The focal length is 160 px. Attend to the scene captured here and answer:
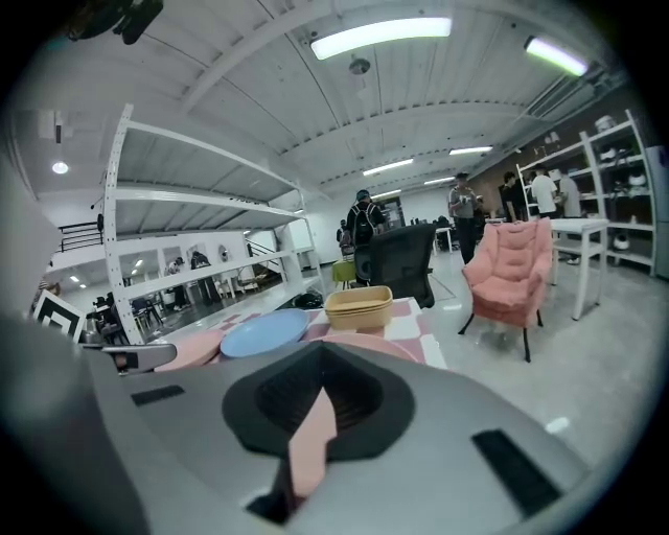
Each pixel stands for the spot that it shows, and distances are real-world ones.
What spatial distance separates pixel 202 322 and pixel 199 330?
22.1 cm

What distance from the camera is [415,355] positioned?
21.8cm

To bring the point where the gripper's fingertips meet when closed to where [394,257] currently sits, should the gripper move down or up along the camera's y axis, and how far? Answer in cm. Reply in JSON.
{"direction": "up", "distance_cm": 10.8}

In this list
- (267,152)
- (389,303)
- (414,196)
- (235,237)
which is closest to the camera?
(389,303)

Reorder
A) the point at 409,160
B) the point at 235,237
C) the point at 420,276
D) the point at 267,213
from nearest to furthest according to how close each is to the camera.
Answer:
the point at 420,276 < the point at 267,213 < the point at 409,160 < the point at 235,237

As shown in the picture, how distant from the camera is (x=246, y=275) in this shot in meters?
4.000

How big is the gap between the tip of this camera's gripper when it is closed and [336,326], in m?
0.278

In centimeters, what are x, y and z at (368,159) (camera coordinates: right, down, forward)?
(103.7, -265.7, 337.2)

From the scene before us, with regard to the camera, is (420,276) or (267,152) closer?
(420,276)

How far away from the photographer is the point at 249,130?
5.531 feet

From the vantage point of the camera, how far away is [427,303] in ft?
3.195

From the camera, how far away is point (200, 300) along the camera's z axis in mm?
3918

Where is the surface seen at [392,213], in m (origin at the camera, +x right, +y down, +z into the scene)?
(2.218, -1.795, 4.909)

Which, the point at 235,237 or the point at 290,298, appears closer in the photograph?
the point at 290,298

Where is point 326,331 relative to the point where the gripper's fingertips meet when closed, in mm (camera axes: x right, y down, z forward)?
(8, 109, 272)

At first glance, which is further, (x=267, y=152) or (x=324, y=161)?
(x=324, y=161)

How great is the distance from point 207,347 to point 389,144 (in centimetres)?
417.4

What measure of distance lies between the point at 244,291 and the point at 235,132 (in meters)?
3.645

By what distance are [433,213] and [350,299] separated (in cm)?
581.3

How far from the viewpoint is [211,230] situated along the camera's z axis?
1.319m

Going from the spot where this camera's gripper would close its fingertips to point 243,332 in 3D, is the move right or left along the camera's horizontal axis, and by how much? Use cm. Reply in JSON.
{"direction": "left", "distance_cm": 24.6}

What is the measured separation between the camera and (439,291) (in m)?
2.021

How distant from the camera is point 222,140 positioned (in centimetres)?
145.5

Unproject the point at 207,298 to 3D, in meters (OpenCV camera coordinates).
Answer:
(-3.034, 0.799, 3.440)

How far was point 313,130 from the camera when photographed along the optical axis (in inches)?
81.89

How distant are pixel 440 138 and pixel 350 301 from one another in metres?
4.483

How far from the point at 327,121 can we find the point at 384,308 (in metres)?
2.859
